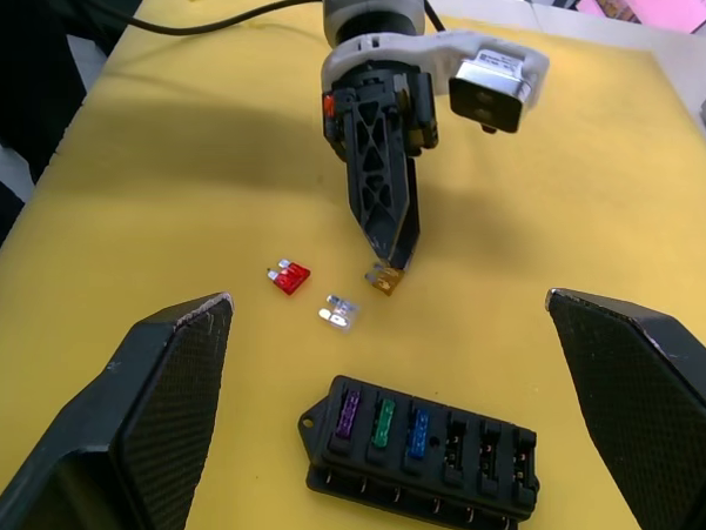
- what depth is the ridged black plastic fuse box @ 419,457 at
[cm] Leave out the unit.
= 18.2
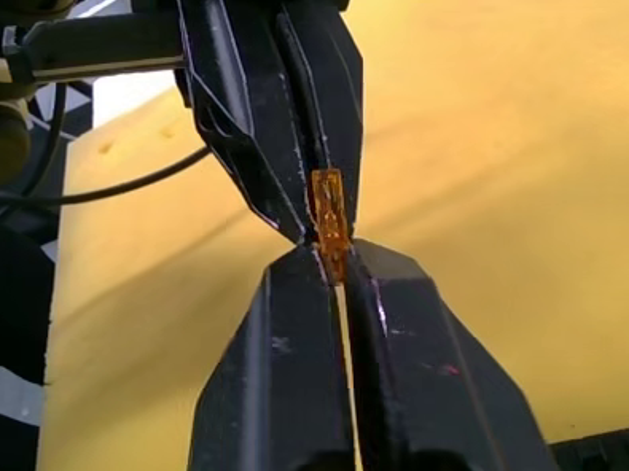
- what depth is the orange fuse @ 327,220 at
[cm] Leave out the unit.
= 9.6
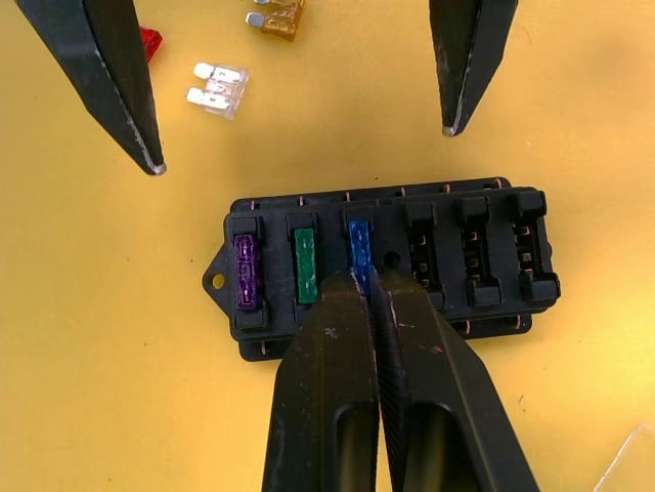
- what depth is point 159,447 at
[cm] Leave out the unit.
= 12.0
